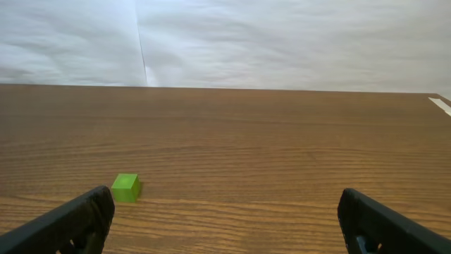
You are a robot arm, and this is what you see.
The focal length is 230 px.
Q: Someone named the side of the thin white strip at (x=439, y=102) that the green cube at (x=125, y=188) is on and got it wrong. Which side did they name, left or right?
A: right
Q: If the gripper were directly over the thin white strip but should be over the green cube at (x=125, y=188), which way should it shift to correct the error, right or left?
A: left
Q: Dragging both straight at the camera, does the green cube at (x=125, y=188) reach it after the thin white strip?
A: no
